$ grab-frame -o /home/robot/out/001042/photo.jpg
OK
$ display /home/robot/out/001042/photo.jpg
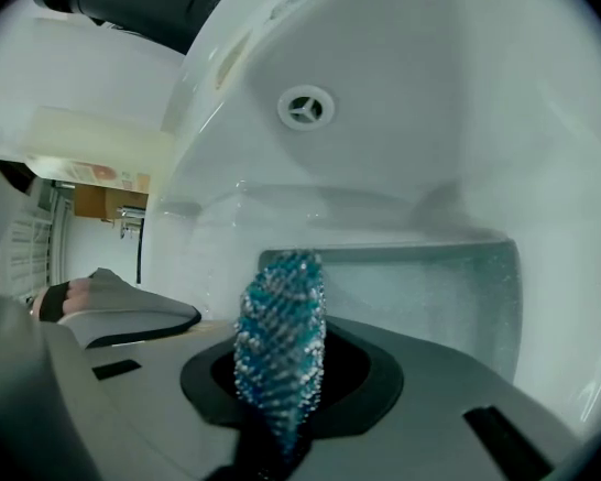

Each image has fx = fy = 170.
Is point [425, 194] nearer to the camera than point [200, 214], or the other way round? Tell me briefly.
Point [425, 194].
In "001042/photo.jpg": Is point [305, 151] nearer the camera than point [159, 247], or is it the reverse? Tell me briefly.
Pretty sure it's point [305, 151].
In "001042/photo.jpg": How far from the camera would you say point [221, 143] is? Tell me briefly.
Somewhere near 9.2 centimetres.
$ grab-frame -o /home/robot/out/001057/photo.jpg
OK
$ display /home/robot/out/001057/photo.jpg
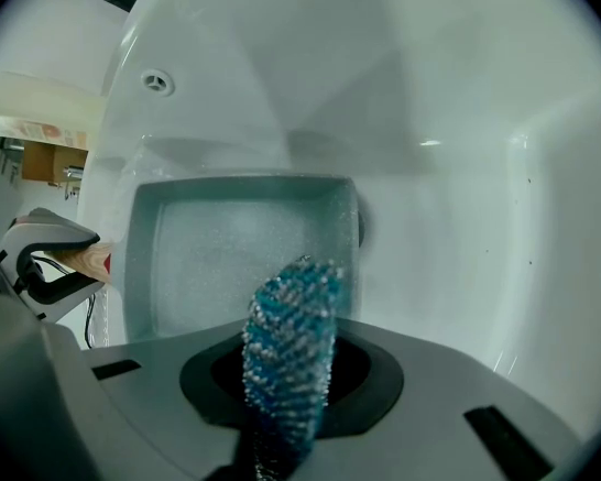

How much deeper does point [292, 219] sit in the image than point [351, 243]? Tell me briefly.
Something like 3.4 centimetres.
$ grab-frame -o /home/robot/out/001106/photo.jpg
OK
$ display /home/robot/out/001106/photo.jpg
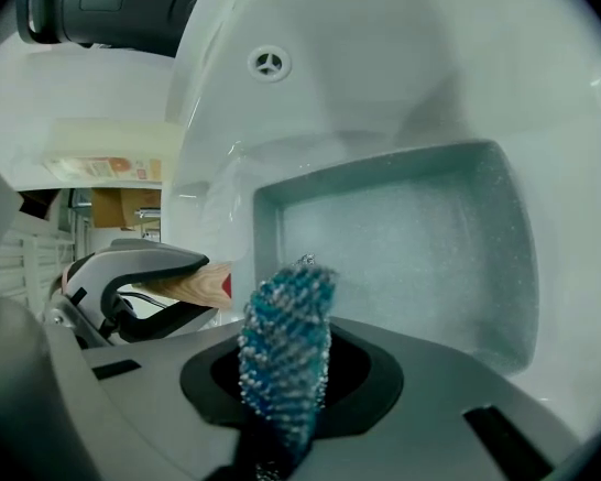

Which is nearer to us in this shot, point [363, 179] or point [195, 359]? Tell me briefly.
Point [195, 359] is nearer.
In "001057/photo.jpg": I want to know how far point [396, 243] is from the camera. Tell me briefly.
About 10.5 centimetres from the camera.
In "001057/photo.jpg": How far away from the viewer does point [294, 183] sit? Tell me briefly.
Looks like 12.0 centimetres.
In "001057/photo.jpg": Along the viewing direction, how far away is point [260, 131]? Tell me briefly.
It's about 12.1 centimetres away.
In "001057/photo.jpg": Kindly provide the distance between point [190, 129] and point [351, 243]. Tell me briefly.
Close to 17.3 centimetres.
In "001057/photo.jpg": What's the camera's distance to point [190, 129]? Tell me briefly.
It's roughly 11.9 centimetres from the lens.
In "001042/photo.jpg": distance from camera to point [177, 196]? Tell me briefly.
Point [177, 196] sits about 19.5 centimetres away.
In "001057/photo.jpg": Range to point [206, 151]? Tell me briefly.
That's 14.7 centimetres.
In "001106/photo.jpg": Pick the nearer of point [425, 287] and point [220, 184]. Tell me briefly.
Point [425, 287], it seems.
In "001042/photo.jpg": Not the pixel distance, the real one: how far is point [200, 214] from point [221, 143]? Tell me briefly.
That's roughly 15.9 centimetres.
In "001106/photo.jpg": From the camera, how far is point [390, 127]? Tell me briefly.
The camera is 11.3 centimetres from point [390, 127].
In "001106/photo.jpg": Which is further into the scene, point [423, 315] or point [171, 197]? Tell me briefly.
It would be point [171, 197].
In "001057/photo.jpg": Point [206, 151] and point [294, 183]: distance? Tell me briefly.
Roughly 11.0 centimetres in a straight line.
